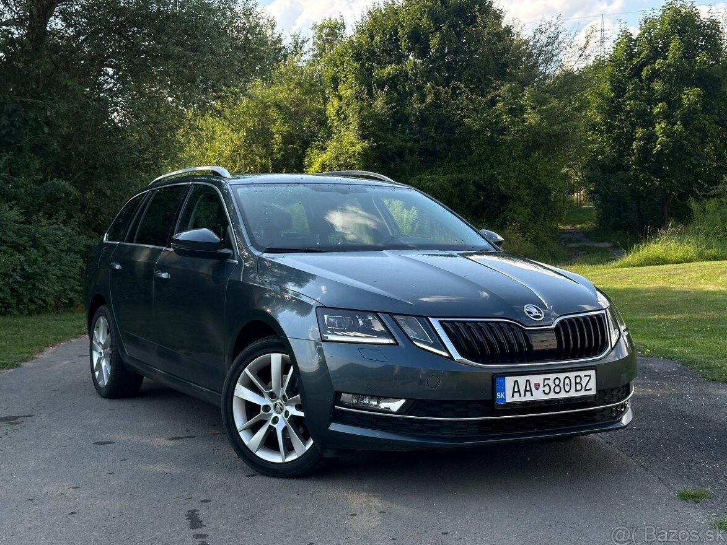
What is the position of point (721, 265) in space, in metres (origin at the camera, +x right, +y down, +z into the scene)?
(9.35, -0.17, 22.70)

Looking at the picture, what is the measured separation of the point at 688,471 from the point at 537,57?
36096 millimetres

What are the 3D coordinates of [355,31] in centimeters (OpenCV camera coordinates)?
(-39, -1172, 4224)

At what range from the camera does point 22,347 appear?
35.2ft

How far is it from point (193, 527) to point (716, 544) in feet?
7.44

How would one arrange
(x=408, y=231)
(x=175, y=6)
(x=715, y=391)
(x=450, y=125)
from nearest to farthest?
1. (x=408, y=231)
2. (x=715, y=391)
3. (x=175, y=6)
4. (x=450, y=125)

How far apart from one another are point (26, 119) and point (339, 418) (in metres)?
13.7

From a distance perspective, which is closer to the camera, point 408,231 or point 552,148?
point 408,231

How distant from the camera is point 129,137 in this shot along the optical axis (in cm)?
1849

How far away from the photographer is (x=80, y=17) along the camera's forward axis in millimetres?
16481

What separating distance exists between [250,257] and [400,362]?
1359mm

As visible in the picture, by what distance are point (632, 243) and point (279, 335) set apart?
131 feet

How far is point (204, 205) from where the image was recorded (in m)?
5.98

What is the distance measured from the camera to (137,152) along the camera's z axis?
18915 millimetres

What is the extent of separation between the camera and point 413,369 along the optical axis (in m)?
4.16

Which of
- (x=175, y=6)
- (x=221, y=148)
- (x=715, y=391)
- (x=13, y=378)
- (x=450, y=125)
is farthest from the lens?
(x=221, y=148)

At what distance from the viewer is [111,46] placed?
16529mm

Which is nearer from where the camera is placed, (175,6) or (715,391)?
(715,391)

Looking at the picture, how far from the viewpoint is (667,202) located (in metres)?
42.8

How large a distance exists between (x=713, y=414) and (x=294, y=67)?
44901mm

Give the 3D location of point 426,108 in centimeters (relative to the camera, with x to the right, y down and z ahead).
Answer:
(277, -725, 3837)

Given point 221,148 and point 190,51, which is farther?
point 221,148

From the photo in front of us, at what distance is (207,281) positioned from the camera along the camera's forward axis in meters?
5.38
